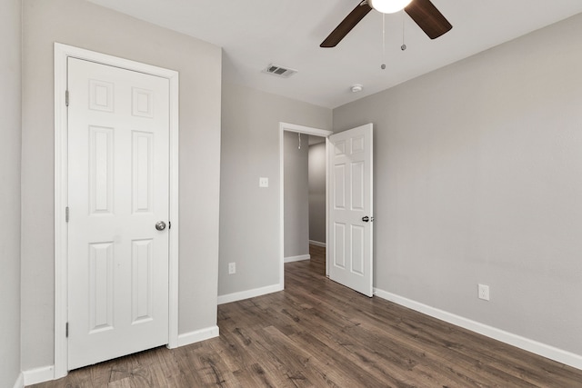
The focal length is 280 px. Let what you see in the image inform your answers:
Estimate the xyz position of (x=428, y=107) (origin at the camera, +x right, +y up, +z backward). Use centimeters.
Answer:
(145, 91, -293)

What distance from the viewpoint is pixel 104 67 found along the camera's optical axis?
1.94 meters

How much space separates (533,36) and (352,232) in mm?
2521

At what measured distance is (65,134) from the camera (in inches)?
71.4

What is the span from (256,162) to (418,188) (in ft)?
6.19

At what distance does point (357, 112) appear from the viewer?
3.74m

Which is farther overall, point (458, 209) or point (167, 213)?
point (458, 209)

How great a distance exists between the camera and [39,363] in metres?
1.77

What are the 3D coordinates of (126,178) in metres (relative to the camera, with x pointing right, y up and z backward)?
(-1.19, 0.11, -2.03)

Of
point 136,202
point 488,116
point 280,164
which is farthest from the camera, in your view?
point 280,164

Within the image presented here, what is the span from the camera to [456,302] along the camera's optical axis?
2.66 m

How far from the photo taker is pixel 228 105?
10.6 feet

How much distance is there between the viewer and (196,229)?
7.59 ft

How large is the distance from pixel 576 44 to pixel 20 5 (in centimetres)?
371

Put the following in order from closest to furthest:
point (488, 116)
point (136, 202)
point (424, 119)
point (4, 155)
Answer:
point (4, 155) < point (136, 202) < point (488, 116) < point (424, 119)

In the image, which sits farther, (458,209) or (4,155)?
(458,209)

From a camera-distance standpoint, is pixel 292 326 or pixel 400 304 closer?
pixel 292 326

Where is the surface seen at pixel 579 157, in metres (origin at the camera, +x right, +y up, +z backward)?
(2.05, 0.26, -1.98)

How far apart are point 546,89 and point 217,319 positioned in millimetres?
3434

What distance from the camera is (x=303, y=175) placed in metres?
5.29

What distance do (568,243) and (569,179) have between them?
47cm

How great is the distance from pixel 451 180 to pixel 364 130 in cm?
117

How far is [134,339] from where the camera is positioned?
81.2 inches
